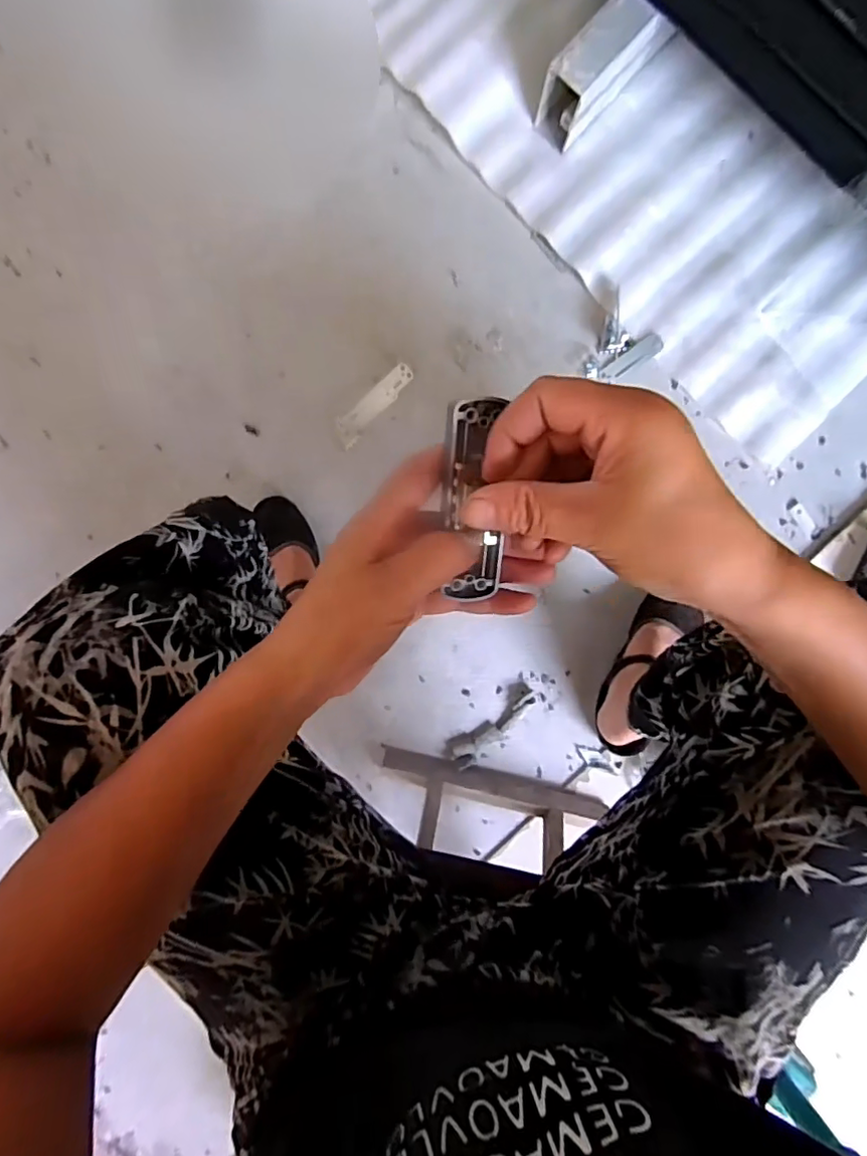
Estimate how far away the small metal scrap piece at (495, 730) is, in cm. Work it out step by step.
Endpoints: (450, 760), (536, 701)
True span ≈ 14.6 cm
Apparent span = √((536 - 450)² + (760 - 701)²) = 104 px
Focal length ≈ 570 px
Depth = focal length · true span / apparent span = 570 · 14.6 / 104 = 80.0 cm
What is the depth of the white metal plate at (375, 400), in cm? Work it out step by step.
Endpoints: (409, 366), (340, 438)
True span ≈ 13.8 cm
Apparent span = √((409 - 340)² + (438 - 366)²) = 100 px
Depth = focal length · true span / apparent span = 570 · 13.8 / 100 = 78.7 cm
